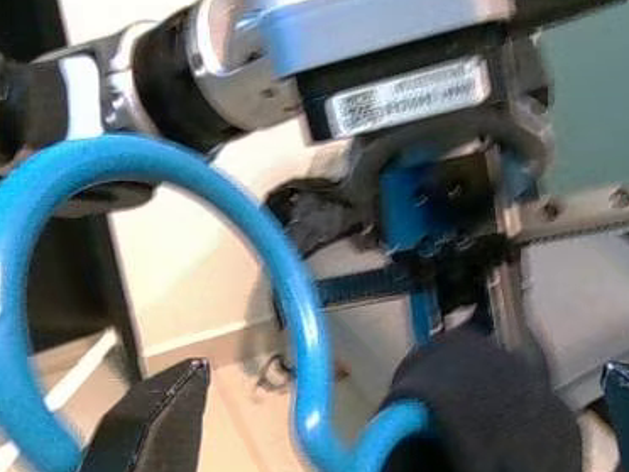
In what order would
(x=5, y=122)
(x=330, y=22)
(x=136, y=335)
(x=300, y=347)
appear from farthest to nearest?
(x=136, y=335) > (x=5, y=122) > (x=330, y=22) > (x=300, y=347)

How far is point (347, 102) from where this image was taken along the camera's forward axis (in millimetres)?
177

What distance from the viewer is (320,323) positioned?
0.358 feet

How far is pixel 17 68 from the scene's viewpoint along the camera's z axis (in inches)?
12.63

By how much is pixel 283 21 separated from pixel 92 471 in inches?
4.82

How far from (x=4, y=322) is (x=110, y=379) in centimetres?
130.3

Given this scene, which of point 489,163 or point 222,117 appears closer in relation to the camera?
point 489,163

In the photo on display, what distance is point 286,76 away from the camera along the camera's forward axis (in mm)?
177

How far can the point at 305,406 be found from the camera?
9.9 centimetres

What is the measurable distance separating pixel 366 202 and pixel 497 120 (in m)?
0.063

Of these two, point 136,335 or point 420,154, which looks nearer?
point 420,154

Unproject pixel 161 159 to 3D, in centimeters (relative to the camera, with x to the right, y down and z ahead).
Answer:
(-2.2, -1.1, 9.9)

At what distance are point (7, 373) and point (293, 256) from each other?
0.172 ft

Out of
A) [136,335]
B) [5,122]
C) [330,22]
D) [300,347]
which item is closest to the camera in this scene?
[300,347]

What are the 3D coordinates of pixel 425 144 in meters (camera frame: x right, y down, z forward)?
(0.031, -0.025, 0.192)

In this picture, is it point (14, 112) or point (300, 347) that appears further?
point (14, 112)

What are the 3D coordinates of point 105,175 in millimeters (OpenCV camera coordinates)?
(-28, -8, 94)

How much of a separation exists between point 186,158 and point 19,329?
0.037m

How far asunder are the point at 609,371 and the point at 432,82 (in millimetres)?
89

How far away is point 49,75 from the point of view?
0.324 metres

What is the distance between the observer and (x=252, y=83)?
0.293 meters

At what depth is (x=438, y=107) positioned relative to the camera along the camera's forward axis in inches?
6.84

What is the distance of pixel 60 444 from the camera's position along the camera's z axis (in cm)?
7.2
